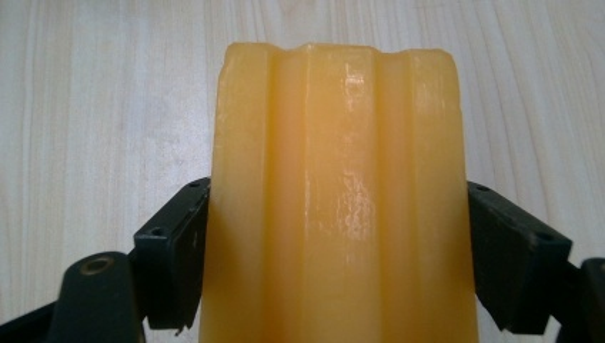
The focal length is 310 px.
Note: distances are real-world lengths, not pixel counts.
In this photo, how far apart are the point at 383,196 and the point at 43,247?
18.7 cm

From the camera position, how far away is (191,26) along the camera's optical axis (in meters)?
0.19

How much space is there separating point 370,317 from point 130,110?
0.17 m

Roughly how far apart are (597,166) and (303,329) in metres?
0.19

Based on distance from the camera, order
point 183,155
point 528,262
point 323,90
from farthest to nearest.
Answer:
point 183,155 → point 323,90 → point 528,262

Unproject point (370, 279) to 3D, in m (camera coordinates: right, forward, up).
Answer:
(0.017, 0.075, -0.026)

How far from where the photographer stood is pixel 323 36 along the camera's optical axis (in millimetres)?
187

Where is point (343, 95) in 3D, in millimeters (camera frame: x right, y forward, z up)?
(11, 84, 21)

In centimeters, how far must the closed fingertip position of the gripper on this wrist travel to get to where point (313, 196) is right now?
3.4

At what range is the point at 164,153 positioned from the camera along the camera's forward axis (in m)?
0.18

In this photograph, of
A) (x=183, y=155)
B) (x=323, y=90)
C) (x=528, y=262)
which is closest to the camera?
(x=528, y=262)

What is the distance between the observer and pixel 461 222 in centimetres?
8.0

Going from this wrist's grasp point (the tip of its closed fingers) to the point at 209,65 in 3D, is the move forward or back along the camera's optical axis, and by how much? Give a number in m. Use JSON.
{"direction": "forward", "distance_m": 0.073}

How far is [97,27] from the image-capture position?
192 millimetres

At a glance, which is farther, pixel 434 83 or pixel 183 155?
pixel 183 155

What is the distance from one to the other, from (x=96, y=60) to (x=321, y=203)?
186 millimetres

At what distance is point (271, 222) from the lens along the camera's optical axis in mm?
80

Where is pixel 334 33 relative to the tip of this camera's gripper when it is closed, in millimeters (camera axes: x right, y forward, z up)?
(11, 75, 92)

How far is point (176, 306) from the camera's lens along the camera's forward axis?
0.226 ft

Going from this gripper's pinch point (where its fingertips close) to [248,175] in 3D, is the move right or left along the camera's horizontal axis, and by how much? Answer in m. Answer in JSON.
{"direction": "left", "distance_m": 0.023}

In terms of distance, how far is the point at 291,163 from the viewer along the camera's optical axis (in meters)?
0.08

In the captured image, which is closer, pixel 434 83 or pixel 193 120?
pixel 434 83

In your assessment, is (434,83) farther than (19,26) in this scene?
No

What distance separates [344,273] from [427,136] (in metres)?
0.04

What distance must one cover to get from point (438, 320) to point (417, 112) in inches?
2.08

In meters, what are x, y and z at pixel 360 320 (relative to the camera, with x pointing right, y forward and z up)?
(0.014, 0.073, -0.035)

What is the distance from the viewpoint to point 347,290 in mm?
74
